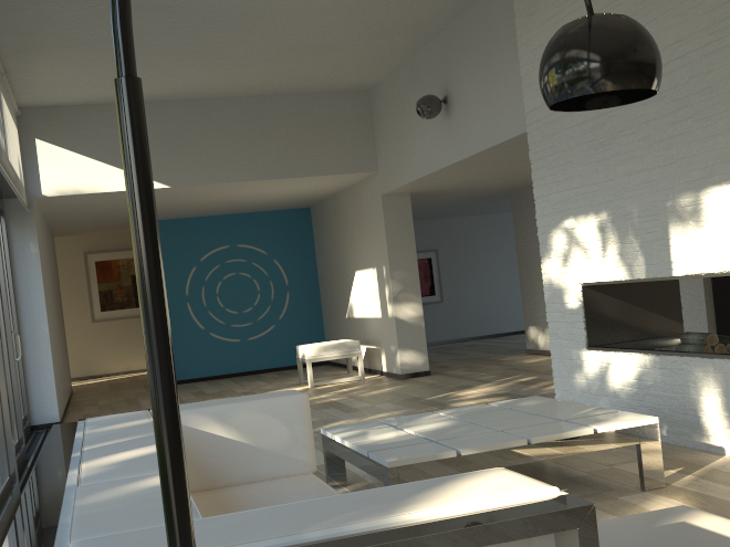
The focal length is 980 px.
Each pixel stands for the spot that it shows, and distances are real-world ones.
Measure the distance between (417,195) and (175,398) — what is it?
9974mm

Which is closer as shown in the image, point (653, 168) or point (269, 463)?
point (269, 463)

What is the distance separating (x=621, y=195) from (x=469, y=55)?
267cm

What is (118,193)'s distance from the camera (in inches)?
387

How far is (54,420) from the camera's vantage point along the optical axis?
937 centimetres

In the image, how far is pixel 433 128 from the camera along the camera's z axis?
8.61 meters

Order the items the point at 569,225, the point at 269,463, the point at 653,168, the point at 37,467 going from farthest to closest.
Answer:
the point at 569,225 > the point at 653,168 > the point at 269,463 > the point at 37,467

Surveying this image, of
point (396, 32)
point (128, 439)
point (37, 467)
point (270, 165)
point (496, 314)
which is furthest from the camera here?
point (496, 314)

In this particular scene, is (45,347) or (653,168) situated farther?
(45,347)

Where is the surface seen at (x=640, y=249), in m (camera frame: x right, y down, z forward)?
(1.48, -0.13, 5.22)

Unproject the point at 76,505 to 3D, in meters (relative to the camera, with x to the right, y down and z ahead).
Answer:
(-0.54, 0.43, 1.83)

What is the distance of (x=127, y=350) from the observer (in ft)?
54.6

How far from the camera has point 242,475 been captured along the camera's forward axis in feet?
11.0

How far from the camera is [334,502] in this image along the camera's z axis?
159 centimetres

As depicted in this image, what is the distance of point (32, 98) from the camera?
29.8 feet

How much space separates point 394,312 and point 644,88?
7990 millimetres

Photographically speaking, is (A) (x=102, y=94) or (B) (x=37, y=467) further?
(A) (x=102, y=94)

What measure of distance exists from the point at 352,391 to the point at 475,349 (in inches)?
160

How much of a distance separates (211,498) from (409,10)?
17.0ft

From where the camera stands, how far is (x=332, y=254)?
12.7 m

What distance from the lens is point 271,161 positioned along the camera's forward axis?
10.0 meters

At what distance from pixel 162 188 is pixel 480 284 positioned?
688 cm

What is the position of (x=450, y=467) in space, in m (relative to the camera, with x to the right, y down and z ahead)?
(0.34, 0.78, 3.90)
